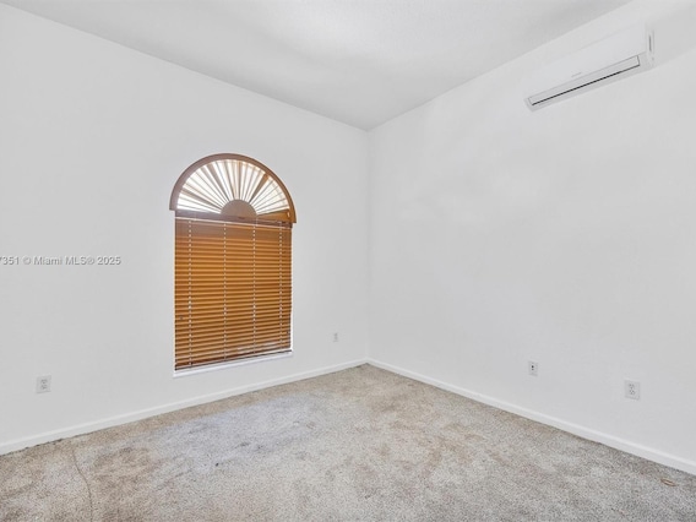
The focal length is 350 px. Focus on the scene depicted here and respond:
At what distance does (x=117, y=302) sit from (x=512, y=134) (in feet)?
10.9

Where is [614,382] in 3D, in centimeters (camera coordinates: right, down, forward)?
(172, 79, 225)

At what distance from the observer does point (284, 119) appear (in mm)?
3621

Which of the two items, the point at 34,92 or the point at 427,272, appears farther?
the point at 427,272

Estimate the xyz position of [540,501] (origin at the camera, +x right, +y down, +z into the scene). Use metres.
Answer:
(0.96, 1.20, 1.75)

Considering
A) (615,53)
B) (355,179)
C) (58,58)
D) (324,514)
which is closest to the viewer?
(324,514)

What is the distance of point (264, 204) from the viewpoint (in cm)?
351

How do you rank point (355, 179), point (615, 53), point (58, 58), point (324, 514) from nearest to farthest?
point (324, 514) < point (615, 53) < point (58, 58) < point (355, 179)

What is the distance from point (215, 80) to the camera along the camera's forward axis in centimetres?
317

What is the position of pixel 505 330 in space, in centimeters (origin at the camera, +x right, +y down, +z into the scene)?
(128, 56, 285)

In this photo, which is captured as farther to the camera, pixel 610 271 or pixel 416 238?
pixel 416 238

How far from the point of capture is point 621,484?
1865 mm

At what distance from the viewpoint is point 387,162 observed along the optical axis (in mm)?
4034

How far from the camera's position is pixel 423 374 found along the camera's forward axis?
356 cm

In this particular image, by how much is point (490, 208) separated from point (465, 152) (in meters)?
0.60

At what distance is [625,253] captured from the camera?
221cm

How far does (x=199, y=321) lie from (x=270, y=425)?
1098mm

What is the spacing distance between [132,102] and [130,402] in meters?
2.30

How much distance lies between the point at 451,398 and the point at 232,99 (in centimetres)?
333

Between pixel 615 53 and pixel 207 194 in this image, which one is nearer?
pixel 615 53

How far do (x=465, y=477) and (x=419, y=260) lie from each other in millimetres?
2060

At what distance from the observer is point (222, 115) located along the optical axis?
3209 millimetres

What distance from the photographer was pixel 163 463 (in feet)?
7.02
